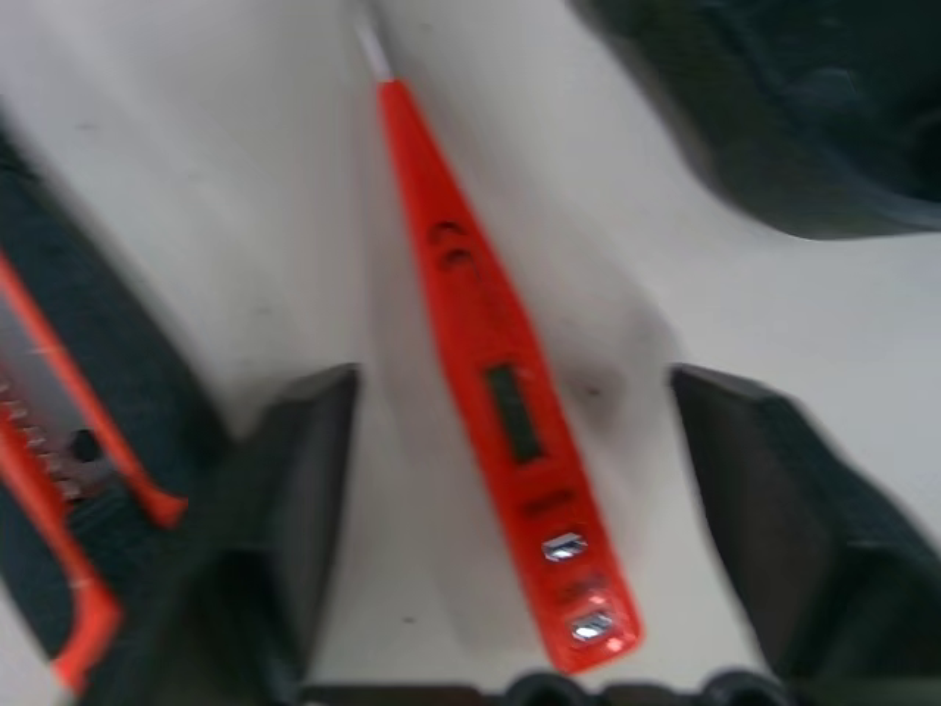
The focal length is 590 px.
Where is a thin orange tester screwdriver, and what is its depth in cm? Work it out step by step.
Position in the image: (494, 366)
Opposite edges: (439, 350), (526, 318)
Apparent span = √((526 − 439)² + (350 − 318)²) = 93 px
Real span ≈ 1.5 cm
Depth = focal length × real span ÷ apparent span = 590 × 1.5 ÷ 93 = 9.5 cm
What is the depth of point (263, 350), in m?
0.100
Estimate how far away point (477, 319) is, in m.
0.094
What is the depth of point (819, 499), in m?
0.066
